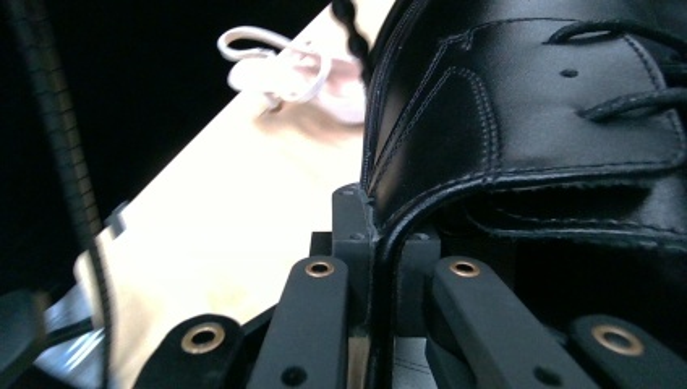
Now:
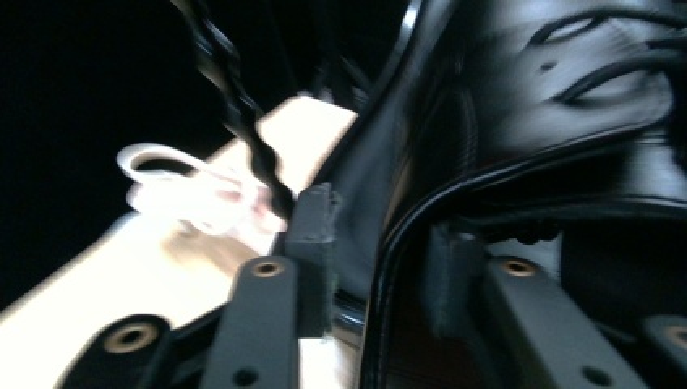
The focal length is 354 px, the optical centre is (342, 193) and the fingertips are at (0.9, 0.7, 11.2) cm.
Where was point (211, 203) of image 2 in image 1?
[294, 77]
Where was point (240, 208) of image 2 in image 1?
[319, 80]
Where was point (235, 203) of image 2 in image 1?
[314, 76]
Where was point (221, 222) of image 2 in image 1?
[304, 91]
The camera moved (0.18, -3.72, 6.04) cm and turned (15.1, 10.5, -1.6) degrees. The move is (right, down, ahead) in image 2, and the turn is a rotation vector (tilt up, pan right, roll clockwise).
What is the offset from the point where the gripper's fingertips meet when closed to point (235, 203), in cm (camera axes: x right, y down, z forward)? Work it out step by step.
In image 1: (314, 76)
Lens distortion: small
With the camera's turn undone = (314, 76) rotated by (-15.1, -10.5, 1.6) degrees = (252, 170)
Parallax in y = 170 − 203 = -33 px
Pixels from centre = 170 − 193 = -23 px
Depth = (focal length × move down − pixels from centre × move ahead) / parallax = (354 × (-3.72) − (-23) × 6.04) / (-33) = (-1316.88 − (-138.92)) / (-33) = -1177.96 / (-33) = 35.7 cm
Right of the camera = (x − centre x) × depth / focal length = (235 − 342) × 35.7 / 354 = -10.8 cm
Down from the camera = (y − centre y) × depth / focal length = (203 − 193) × 35.7 / 354 = 1.0 cm
From the fingertips = (right, down, depth) − fingertips = (-10.8, 1.0, 35.7) − (0.9, 0.7, 11.2) = (-11.7, 0.3, 24.5) cm
Between the fingers? no
